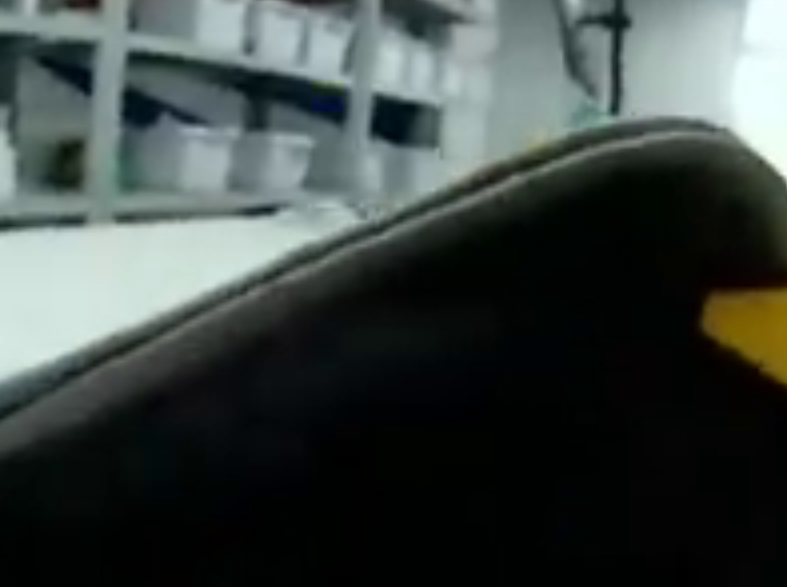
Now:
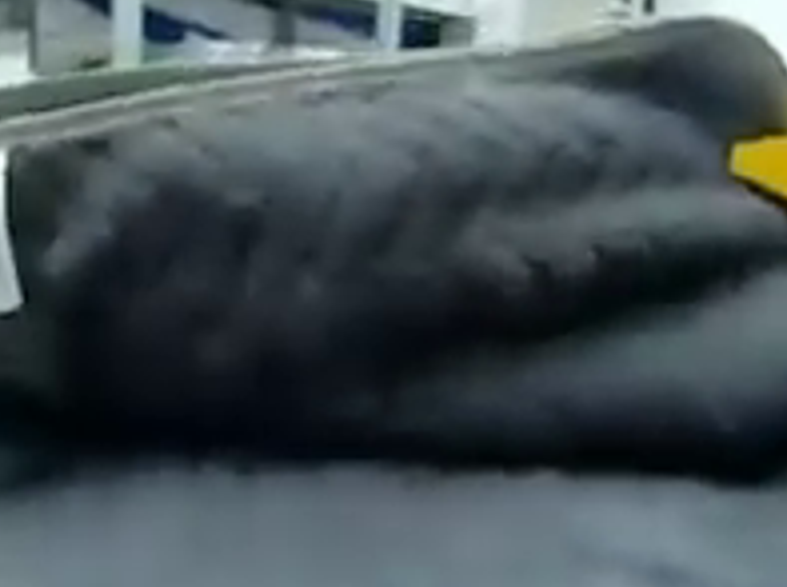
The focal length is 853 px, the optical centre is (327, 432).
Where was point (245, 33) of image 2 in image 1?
[220, 119]
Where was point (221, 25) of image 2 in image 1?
[197, 110]
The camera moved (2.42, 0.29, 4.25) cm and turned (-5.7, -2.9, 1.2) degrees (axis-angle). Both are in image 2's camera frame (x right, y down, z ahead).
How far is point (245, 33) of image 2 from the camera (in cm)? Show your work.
In image 1: (220, 119)
Lens distortion: too large to triangulate
Depth: about 366.2 cm
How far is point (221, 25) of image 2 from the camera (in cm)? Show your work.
In image 1: (197, 110)
Lens distortion: too large to triangulate
Depth: about 354.3 cm
